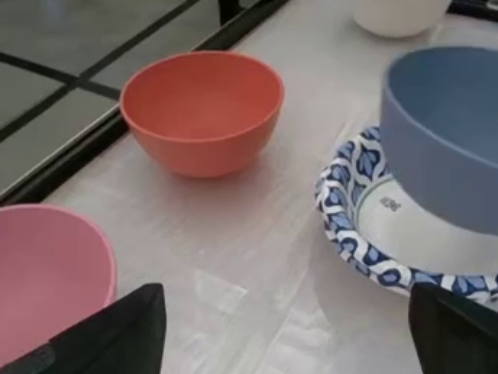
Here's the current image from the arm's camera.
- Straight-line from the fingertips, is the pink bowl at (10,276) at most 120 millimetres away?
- no
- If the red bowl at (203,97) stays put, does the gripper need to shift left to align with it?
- yes
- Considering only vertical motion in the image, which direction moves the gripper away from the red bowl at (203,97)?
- down
